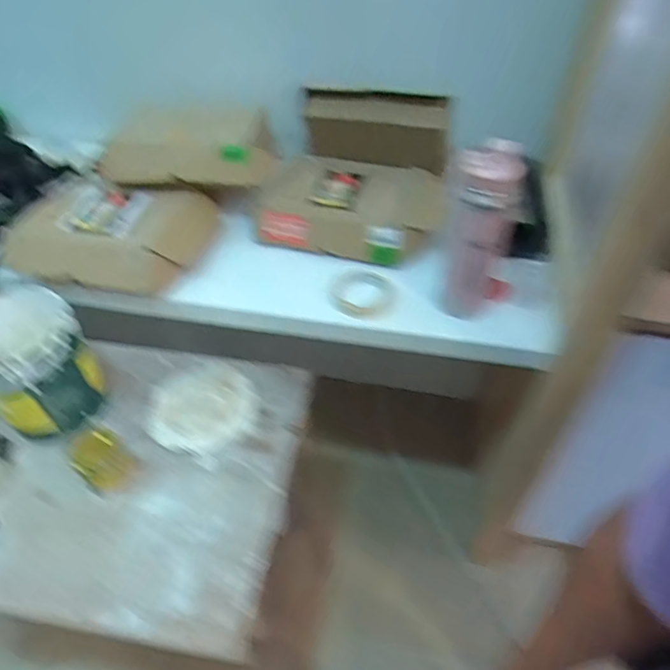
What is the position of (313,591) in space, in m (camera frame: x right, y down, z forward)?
(-0.057, 0.685, 1.359)

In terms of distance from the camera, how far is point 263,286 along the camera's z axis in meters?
0.845

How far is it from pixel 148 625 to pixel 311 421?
39.51 inches

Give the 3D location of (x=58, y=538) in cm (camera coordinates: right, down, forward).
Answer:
(-40.4, 29.8, 74.4)

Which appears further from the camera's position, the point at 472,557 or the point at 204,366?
the point at 472,557

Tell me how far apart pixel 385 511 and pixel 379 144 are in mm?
1018

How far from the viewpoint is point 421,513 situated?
1.457m

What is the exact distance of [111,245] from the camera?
2.673 ft

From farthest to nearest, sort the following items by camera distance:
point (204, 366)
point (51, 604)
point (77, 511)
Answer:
point (204, 366), point (77, 511), point (51, 604)

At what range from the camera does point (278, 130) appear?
1050 mm

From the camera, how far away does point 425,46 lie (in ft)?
2.473

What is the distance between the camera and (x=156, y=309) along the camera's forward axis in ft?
2.905

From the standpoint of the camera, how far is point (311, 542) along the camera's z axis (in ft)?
4.692

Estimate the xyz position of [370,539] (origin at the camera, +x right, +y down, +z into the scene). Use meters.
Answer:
(0.105, 0.595, 1.483)

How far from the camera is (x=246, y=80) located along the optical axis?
1.044 metres

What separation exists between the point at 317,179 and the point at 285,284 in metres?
0.254

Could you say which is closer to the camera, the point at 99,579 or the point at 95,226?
the point at 99,579

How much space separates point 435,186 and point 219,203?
1.371ft

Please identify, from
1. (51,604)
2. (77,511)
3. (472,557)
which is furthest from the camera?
(472,557)

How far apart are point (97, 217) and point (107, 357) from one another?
0.840ft

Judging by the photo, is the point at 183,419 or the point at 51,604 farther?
the point at 183,419

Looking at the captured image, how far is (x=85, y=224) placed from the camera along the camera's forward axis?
888mm

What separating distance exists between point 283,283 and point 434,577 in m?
1.004
